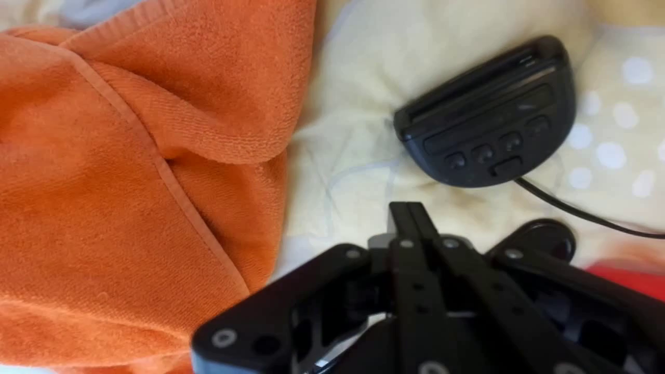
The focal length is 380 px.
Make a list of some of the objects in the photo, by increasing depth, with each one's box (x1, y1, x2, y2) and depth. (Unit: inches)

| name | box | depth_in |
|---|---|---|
| black electronic device | [394, 36, 576, 188] | 8.1 |
| orange towel | [0, 0, 315, 374] | 9.5 |
| black oval object | [485, 219, 576, 263] | 10.2 |

